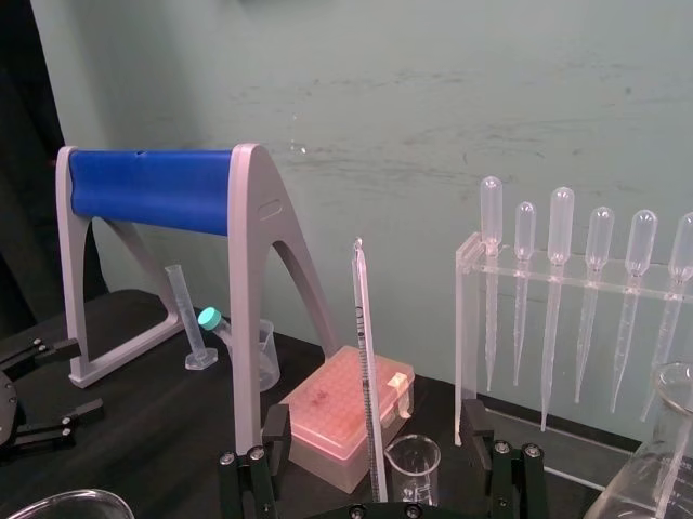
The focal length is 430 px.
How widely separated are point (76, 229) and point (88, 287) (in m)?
0.700

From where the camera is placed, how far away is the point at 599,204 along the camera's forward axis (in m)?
0.540

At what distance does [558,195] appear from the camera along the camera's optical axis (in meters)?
0.276

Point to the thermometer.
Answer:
[369,377]

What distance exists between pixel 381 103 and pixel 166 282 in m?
0.413

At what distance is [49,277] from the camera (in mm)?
797

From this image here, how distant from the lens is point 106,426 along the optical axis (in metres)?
0.456

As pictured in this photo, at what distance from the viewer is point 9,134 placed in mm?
734

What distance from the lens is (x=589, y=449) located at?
356mm

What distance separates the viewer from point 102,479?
393 millimetres

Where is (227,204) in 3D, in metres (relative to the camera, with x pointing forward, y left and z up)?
(0.335, 0.096, 0.048)

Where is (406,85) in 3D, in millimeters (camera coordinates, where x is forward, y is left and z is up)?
(619, -81, 263)

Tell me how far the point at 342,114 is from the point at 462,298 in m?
0.474

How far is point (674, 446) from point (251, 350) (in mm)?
285

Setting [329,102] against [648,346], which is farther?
[329,102]

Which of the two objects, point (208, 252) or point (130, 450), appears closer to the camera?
point (130, 450)

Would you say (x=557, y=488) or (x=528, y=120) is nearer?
(x=557, y=488)

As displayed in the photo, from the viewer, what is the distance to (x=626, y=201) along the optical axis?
1.711ft
